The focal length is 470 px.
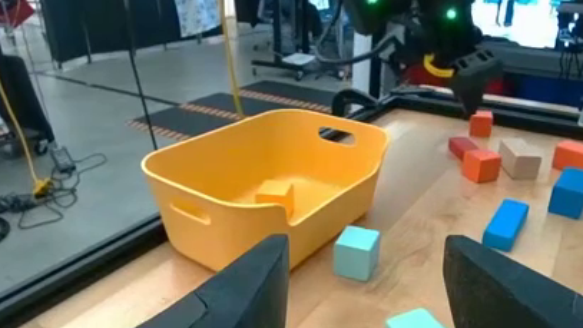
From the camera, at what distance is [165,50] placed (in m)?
5.903

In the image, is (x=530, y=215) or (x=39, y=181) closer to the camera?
(x=530, y=215)

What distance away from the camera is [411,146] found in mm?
624

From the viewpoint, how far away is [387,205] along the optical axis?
475mm

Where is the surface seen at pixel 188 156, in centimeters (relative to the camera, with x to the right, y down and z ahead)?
(-9.2, -0.6, 42.6)

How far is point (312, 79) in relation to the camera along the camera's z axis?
14.215ft

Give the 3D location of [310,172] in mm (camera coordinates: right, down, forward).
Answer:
(22, 10, 515)

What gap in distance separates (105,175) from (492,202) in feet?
8.608

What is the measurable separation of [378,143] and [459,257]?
35.7 cm

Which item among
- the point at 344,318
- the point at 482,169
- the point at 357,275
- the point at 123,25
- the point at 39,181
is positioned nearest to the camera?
the point at 344,318

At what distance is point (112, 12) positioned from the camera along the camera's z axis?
5.434 m

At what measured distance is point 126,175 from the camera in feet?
9.042

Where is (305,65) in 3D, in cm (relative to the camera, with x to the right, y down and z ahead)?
(14.7, -93.6, 446.1)

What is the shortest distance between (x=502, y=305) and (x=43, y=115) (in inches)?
132.02

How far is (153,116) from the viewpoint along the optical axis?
144.52 inches

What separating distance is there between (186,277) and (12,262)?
1.931 meters

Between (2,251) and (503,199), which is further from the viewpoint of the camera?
(2,251)

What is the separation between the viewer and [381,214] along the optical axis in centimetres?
45.9

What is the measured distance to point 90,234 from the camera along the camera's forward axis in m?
2.147

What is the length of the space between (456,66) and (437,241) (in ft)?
0.634

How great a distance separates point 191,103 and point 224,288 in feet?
13.183

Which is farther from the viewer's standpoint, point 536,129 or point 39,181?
point 39,181

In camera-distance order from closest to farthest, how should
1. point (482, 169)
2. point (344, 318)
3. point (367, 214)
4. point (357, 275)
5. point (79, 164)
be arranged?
point (344, 318) → point (357, 275) → point (367, 214) → point (482, 169) → point (79, 164)
